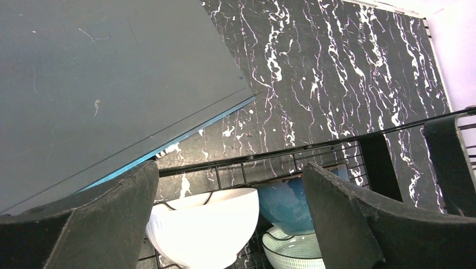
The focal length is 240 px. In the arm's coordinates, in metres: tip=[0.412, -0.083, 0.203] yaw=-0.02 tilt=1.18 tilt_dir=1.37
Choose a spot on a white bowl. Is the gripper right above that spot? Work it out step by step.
White bowl: pixel (198, 233)
Where the gripper would land: (172, 184)
Error right in the image ≈ 0.006 m
Error up in the image ≈ -0.048 m
Image right, in the arm's axes = (cos(yaw), sin(yaw)) = (cos(-0.02), sin(-0.02)) = (1.000, -0.020)
Image up, in the arm's axes = (-sin(yaw), cos(yaw)) = (0.020, 1.000)
Move = error right * image right + error up * image up = 0.006 * (1.000, -0.020) + (-0.048) * (0.020, 1.000) = (0.005, -0.048) m
New position = tip + move = (0.412, -0.083) + (0.005, -0.048) = (0.417, -0.131) m
Length of the move = sqrt(0.005^2 + (-0.048)^2) = 0.048 m
Lined up (within 0.02 m)? 0.048 >= 0.02, so no
